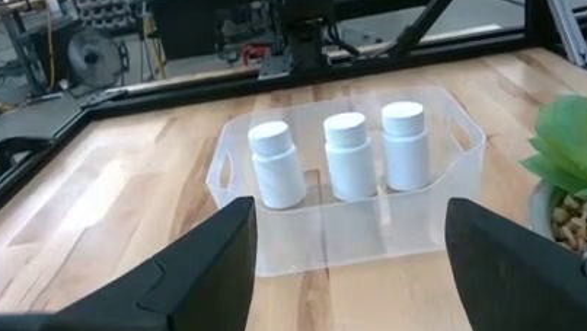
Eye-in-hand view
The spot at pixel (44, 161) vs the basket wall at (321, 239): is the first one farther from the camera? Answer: Yes.
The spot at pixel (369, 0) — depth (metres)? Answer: 0.87 m.
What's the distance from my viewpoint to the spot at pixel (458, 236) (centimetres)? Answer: 10 cm.
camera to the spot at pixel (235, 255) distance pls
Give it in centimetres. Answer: 9 cm.
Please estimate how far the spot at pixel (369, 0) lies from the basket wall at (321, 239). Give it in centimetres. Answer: 65 cm.
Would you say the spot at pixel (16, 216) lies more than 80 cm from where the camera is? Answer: No.
